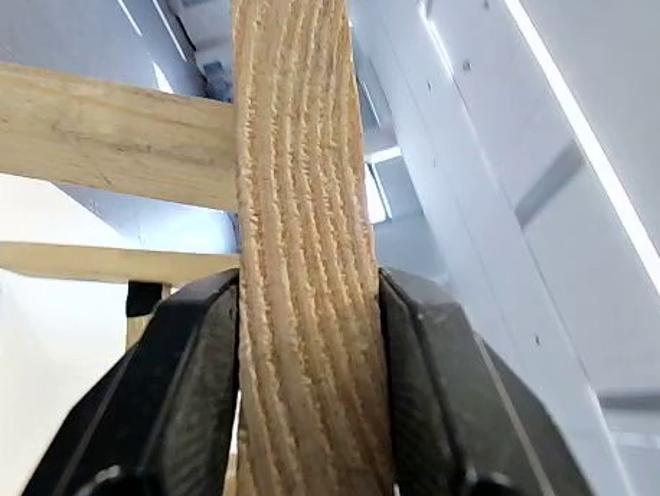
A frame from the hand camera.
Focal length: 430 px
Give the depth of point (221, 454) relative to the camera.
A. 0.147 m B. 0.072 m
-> B. 0.072 m
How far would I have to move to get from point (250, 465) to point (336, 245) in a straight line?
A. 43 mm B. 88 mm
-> A. 43 mm
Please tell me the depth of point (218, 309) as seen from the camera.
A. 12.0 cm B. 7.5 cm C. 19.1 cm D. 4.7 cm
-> B. 7.5 cm
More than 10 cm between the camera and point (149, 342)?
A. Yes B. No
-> B. No
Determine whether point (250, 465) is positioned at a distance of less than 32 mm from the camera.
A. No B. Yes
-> A. No
